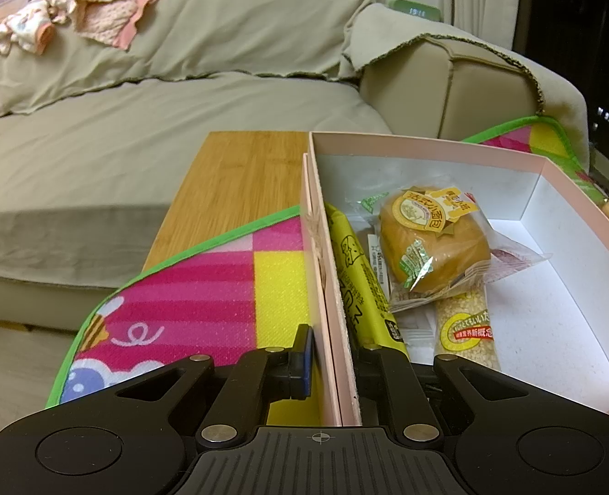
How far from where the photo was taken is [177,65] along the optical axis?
2.755 ft

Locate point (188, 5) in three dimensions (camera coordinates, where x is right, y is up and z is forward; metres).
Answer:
(-0.334, 0.678, 0.749)

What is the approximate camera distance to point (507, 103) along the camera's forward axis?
37.2cm

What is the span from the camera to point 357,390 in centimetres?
9.0

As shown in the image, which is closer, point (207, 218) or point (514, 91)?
point (207, 218)

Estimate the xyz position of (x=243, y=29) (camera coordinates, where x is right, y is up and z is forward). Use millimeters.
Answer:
(-176, 602, 805)

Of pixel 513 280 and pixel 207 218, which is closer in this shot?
pixel 513 280

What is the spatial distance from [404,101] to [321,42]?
18.15 inches

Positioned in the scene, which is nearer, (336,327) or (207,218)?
(336,327)

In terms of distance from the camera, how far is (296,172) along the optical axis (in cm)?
32.2

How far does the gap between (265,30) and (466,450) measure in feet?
3.28

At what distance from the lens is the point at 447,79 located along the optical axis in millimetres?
372

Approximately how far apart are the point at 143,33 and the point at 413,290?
1.03 m

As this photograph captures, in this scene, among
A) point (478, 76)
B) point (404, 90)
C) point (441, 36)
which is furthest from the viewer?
point (404, 90)

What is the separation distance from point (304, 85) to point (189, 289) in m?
0.72

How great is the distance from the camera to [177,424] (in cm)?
6.6

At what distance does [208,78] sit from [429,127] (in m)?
0.68

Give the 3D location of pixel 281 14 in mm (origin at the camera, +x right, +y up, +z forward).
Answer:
(-70, 641, 791)

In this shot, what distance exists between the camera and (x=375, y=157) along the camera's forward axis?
222mm

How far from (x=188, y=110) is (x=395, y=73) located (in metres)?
0.40

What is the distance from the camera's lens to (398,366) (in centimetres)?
8.5

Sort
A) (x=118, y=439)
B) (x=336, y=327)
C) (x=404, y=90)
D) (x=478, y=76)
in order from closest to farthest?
(x=118, y=439), (x=336, y=327), (x=478, y=76), (x=404, y=90)

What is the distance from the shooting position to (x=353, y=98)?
745mm
